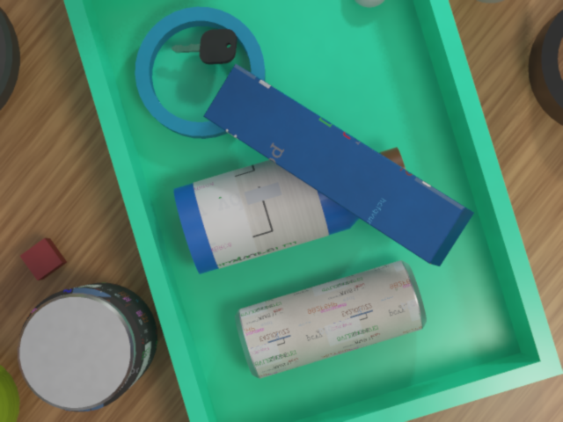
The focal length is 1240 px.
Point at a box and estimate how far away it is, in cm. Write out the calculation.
Pixel: (339, 166)
Edge pixels: (218, 92), (456, 241)
Apparent size = √((456 - 218)² + (241 - 92)²) = 281 px
Real size ≈ 19.6 cm
Distance from the camera = focal length · real size / apparent size = 1240 · 19.6 / 281 = 86.5 cm
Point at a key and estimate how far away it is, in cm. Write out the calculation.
Pixel: (213, 47)
Edge pixels: (173, 46), (236, 46)
Apparent size = 236 - 173 = 63 px
Real size ≈ 4.9 cm
Distance from the camera = focal length · real size / apparent size = 1240 · 4.9 / 63 = 96.4 cm
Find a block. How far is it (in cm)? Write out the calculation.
Pixel: (43, 258)
Edge pixels: (29, 269), (57, 249)
Apparent size = √((57 - 29)² + (269 - 249)²) = 34 px
Real size ≈ 2.5 cm
Distance from the camera = focal length · real size / apparent size = 1240 · 2.5 / 34 = 91.2 cm
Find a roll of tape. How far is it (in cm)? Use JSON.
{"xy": [162, 36], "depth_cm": 92.5}
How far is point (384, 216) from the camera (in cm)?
82.5
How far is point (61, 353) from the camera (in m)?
0.813
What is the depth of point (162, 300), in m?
0.872
